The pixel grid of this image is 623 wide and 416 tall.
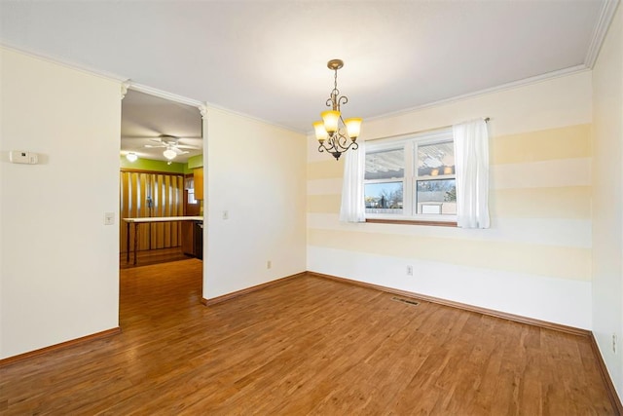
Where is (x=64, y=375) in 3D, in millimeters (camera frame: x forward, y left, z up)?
(1996, 1875, -1272)

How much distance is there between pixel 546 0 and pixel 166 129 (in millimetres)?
5205

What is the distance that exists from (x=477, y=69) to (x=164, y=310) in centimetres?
433

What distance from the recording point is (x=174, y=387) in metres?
1.87

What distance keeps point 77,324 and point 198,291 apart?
1533 mm

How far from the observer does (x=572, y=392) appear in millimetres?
1831

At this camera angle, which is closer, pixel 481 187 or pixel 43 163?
pixel 43 163

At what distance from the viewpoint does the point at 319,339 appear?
254 centimetres

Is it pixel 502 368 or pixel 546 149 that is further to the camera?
pixel 546 149

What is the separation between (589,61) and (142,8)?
372 cm

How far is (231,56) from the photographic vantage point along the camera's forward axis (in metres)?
2.35

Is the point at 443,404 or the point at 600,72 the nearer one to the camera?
the point at 443,404

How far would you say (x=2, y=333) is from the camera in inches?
82.4

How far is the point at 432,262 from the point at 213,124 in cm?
342

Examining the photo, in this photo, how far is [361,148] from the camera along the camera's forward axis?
4051mm

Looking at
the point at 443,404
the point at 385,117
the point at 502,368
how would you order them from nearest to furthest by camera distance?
1. the point at 443,404
2. the point at 502,368
3. the point at 385,117

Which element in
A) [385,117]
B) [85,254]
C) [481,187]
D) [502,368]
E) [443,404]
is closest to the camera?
[443,404]

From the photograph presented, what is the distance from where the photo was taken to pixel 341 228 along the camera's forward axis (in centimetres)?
442

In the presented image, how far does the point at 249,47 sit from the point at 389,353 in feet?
9.46

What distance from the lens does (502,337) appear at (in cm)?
255

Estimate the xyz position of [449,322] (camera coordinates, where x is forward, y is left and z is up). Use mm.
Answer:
(2873, -1507, -1256)

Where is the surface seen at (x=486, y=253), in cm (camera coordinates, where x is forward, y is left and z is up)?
(308, -205, -54)

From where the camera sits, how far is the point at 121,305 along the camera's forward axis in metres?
3.35
